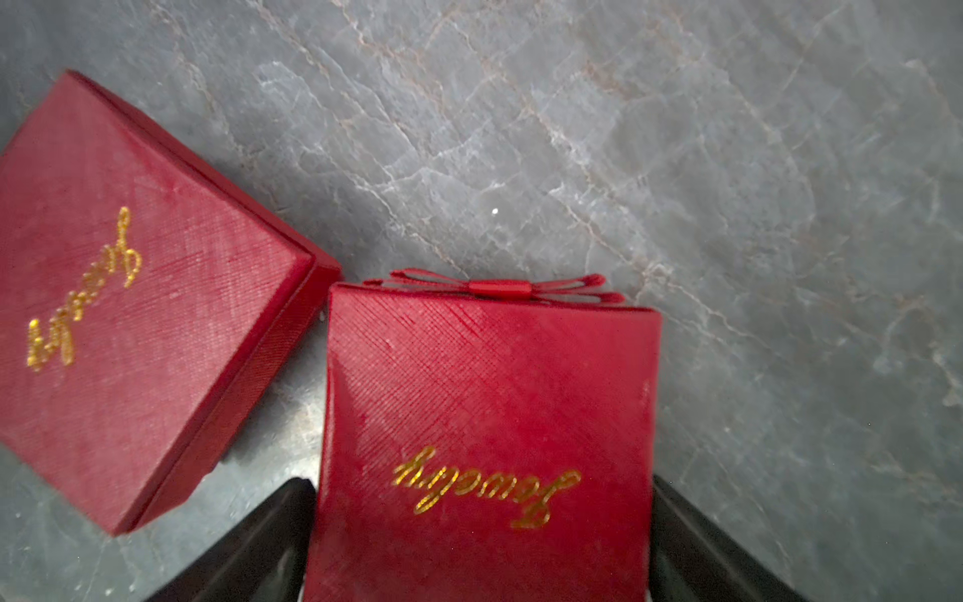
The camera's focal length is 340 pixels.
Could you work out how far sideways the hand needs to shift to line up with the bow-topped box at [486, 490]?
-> 3 mm right
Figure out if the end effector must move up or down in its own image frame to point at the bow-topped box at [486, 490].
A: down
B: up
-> B
